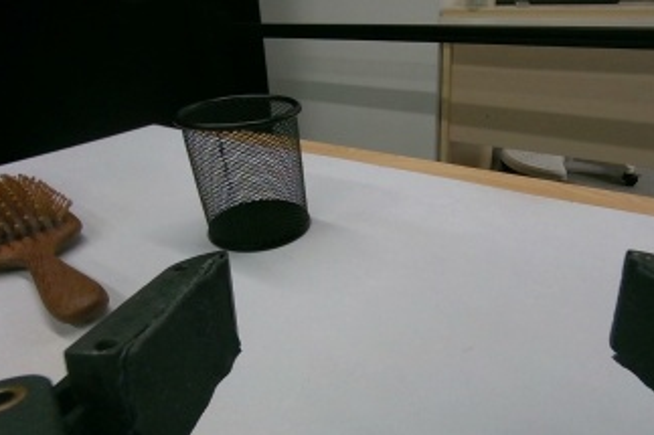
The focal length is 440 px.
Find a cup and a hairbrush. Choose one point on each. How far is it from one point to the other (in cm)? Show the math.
Cup: at (246, 172), depth: about 30.4 cm
Hairbrush: at (17, 231), depth: about 32.5 cm
Offset across the image: about 18.2 cm
Depth offset = 32.5 - 30.4 = 2.1 cm
Straight-line distance = sqrt(offset across the image^2 + depth offset^2) = sqrt(18.2^2 + 2.1^2) = 18.3 cm
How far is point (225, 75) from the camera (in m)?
1.41
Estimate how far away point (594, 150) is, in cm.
134.9
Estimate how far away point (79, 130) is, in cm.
98.5
